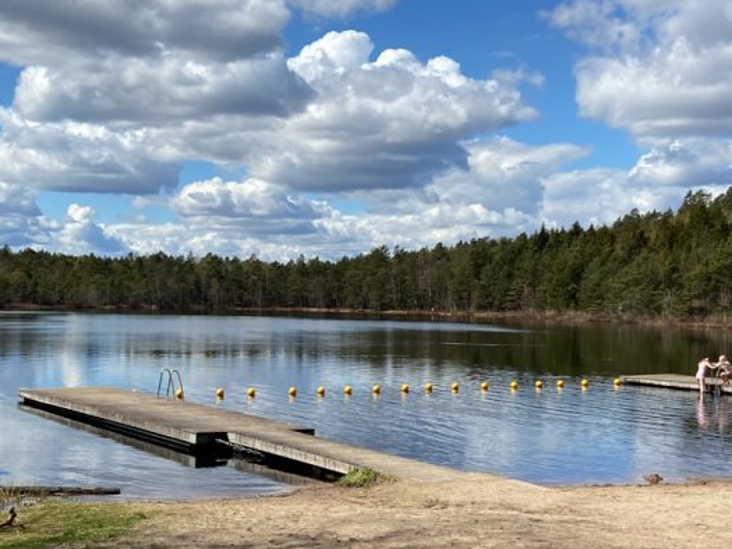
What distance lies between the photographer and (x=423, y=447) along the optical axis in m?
20.1

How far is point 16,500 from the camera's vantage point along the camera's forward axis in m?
12.5

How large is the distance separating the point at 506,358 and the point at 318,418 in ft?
76.2

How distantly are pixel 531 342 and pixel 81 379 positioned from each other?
117 feet

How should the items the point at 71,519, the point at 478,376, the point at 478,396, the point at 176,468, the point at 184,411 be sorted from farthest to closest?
1. the point at 478,376
2. the point at 478,396
3. the point at 184,411
4. the point at 176,468
5. the point at 71,519

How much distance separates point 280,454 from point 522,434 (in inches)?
293

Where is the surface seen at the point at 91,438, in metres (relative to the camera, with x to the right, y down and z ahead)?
(-6.41, 3.84, 20.77)

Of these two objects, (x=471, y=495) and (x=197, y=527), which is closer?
(x=197, y=527)

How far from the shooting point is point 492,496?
12.2m

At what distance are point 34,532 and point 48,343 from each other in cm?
4379

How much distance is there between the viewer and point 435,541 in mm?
8630

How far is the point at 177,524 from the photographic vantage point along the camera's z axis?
31.6ft

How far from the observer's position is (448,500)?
1164cm

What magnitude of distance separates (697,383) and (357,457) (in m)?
20.6

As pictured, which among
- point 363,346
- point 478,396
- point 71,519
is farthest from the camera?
point 363,346

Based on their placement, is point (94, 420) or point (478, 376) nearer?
point (94, 420)

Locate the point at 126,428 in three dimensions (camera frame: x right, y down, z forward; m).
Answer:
(-5.95, 3.83, 22.15)

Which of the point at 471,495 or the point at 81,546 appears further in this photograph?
the point at 471,495

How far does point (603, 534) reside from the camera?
9380 mm

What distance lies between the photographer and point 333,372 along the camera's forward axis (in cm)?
3748

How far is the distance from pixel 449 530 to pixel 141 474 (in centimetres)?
893

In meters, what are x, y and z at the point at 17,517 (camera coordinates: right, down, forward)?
(-4.06, 2.85, 10.28)

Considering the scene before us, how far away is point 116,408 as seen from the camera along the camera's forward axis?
22460 millimetres
